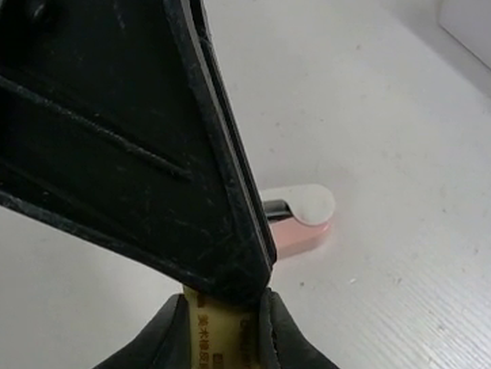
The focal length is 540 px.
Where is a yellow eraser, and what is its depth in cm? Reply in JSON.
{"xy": [233, 327], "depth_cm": 11.3}
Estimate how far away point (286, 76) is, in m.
0.372
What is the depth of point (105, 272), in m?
0.330
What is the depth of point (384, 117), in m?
0.357
